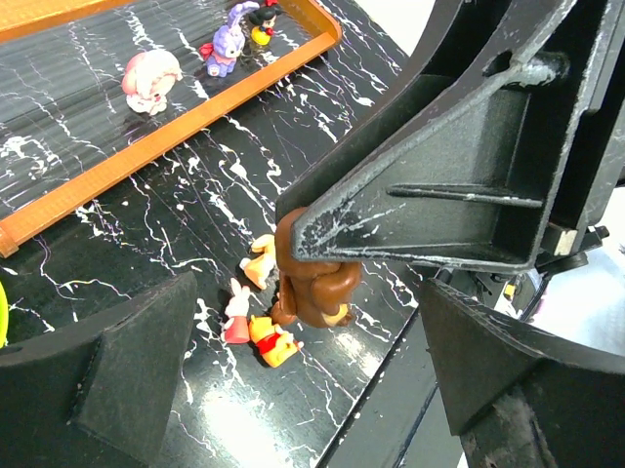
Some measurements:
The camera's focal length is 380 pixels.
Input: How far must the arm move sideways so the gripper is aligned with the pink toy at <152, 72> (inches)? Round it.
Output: Left by 6 in.
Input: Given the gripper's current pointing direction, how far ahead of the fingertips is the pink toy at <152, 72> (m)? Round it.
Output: 0.24 m.
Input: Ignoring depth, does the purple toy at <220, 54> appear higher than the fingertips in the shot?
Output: Yes.
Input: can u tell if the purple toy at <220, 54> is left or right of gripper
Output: Left.
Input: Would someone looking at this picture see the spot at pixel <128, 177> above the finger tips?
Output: Yes.
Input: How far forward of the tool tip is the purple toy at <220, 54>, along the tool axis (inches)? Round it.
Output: 13 in.
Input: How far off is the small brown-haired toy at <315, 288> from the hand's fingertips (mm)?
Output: 20 mm.
